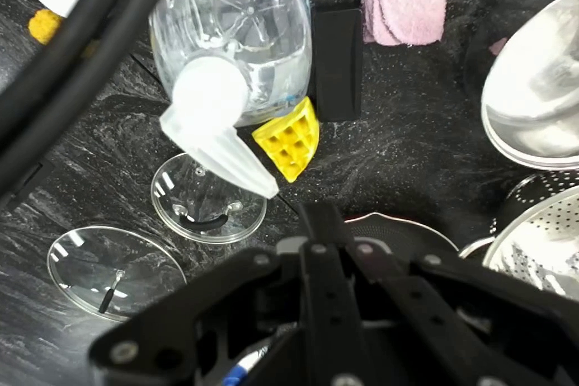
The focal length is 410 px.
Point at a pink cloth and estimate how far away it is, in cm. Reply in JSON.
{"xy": [404, 6], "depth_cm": 40.7}
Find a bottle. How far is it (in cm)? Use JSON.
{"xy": [230, 28], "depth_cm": 25.7}
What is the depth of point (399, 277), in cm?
10.6
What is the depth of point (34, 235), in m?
0.712
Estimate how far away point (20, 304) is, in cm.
84.0
